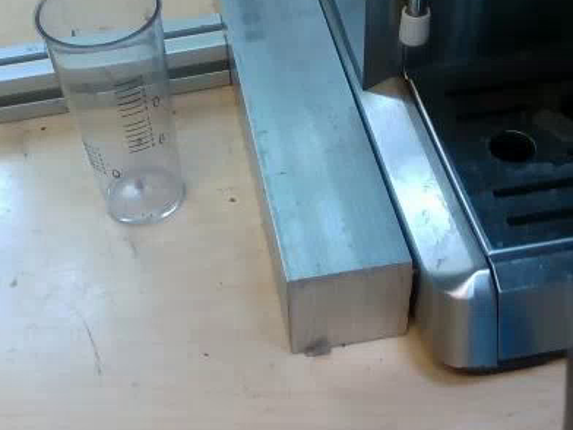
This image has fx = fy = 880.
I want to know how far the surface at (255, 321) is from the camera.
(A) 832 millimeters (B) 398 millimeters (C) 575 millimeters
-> (B) 398 millimeters
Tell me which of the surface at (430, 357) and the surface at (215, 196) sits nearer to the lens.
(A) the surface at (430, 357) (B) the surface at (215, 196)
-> (A) the surface at (430, 357)
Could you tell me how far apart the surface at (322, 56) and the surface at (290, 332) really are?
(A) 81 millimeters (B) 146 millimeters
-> (B) 146 millimeters
